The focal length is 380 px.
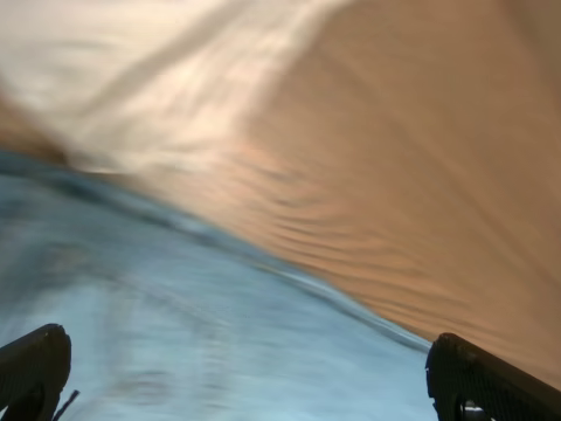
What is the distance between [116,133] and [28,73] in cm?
5.2

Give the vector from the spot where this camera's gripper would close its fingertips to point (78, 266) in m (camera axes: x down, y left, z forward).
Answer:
(-0.002, 0.110, 0.118)

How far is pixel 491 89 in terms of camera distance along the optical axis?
38.5 centimetres

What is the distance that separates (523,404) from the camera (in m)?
0.07

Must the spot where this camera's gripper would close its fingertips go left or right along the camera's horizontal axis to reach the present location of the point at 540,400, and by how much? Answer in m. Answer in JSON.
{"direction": "right", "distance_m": 0.051}

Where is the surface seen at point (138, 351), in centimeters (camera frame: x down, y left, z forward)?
(9.2, 9.2, 23.9)

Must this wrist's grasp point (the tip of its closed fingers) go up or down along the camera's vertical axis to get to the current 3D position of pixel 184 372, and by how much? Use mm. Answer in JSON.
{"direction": "down", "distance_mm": 78}

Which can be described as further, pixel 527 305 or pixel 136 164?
pixel 527 305

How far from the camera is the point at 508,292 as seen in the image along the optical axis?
46.2cm

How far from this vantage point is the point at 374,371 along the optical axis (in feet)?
1.18

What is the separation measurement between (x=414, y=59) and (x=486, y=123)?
12.0cm

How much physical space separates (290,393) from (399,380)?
0.13 meters

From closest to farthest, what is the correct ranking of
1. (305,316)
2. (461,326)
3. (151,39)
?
(151,39) → (305,316) → (461,326)

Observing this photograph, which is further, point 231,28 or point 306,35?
point 306,35

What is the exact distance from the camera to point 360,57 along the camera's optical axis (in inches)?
11.65

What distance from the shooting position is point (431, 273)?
1.253 feet

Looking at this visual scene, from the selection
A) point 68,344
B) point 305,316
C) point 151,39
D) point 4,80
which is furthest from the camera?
point 305,316

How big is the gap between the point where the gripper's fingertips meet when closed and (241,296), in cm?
18.2

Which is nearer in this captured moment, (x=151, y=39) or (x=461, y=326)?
(x=151, y=39)

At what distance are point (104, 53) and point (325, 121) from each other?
0.517 feet

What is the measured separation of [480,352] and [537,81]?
44.4 cm

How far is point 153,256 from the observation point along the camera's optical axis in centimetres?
23.5

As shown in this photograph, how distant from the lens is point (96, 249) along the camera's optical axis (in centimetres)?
21.7

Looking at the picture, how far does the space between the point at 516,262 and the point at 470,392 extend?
17.55 inches

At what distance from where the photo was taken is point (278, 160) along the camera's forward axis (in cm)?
27.2

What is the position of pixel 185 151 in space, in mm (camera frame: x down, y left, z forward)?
(-37, 60, 236)

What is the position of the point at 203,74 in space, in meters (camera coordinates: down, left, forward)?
(-0.085, 0.048, 0.234)
